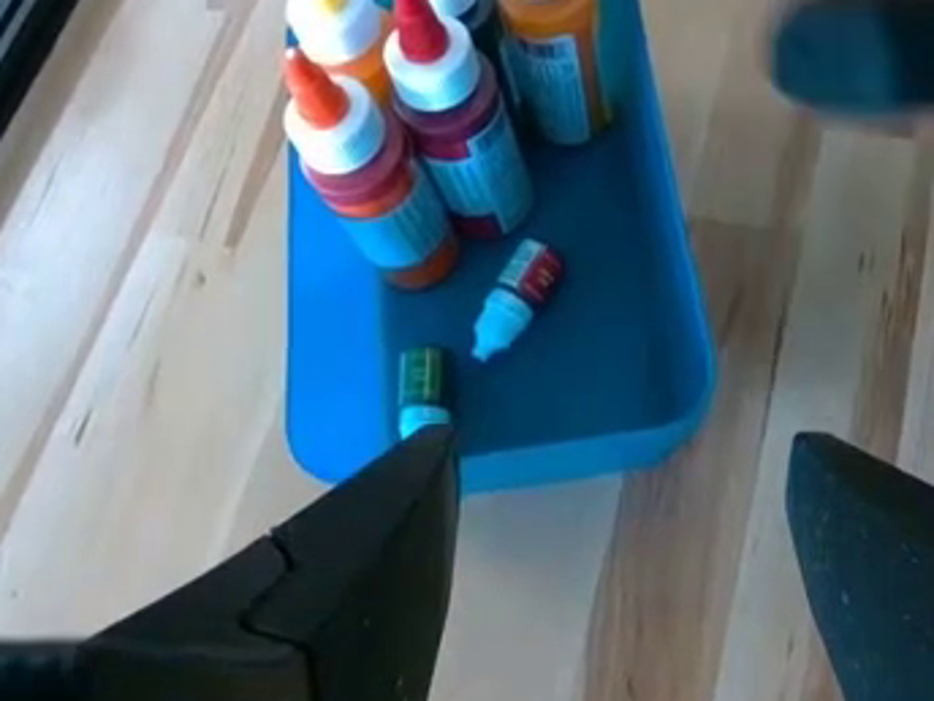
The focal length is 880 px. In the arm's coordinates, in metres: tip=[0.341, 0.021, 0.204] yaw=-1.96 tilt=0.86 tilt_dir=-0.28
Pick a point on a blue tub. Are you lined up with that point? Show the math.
Blue tub: at (503, 381)
Spot straight below the gripper: (673, 674)
Error right in the image ~ -0.055 m
Error up in the image ~ 0.101 m
Image right, in the arm's axes = (cos(yaw), sin(yaw)) = (cos(-1.96), sin(-1.96)) = (-0.379, -0.925)
Image up, in the arm's axes = (-sin(yaw), cos(yaw)) = (0.925, -0.379)
Move = error right * image right + error up * image up = -0.055 * (-0.379, -0.925) + 0.101 * (0.925, -0.379) = (0.114, 0.013) m
New position = tip + move = (0.341, 0.021) + (0.114, 0.013) = (0.455, 0.034) m
Length of the move = sqrt(0.114**2 + 0.013**2) = 0.115 m
Lined up (within 0.02 m)? 0.115 >= 0.02, so no
